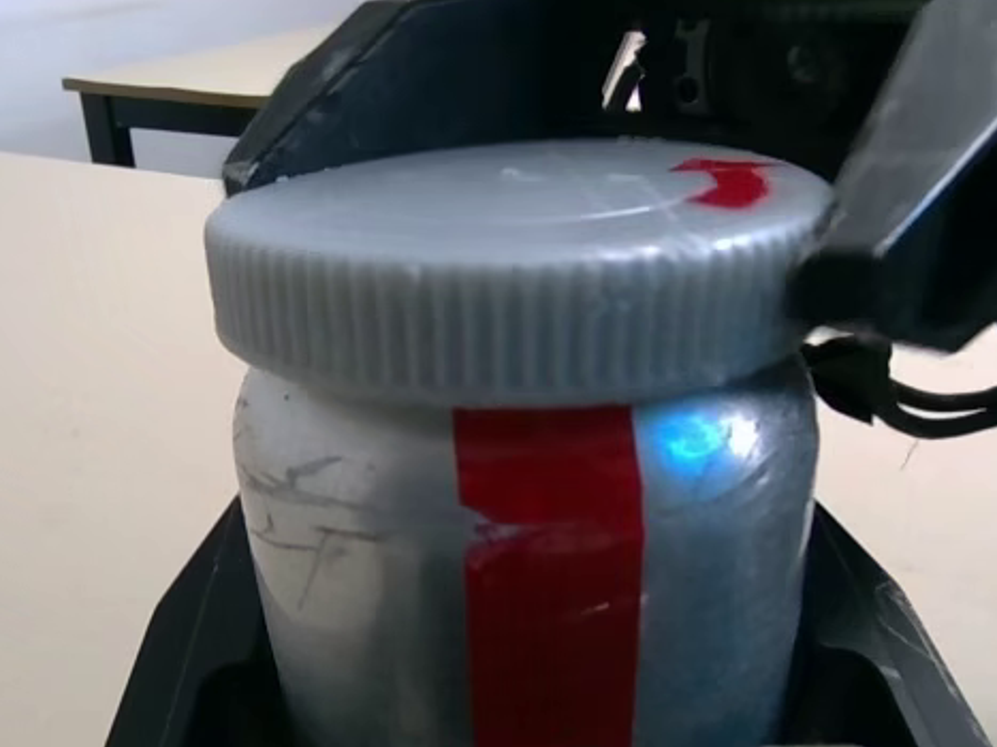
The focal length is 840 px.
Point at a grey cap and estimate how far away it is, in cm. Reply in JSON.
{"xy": [579, 272], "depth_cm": 5.9}
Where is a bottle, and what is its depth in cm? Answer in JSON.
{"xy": [526, 436], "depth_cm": 6.4}
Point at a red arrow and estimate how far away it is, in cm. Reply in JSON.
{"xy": [739, 184], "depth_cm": 7.6}
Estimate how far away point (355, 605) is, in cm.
7.1
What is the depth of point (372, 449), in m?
0.07
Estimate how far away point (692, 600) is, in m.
0.07
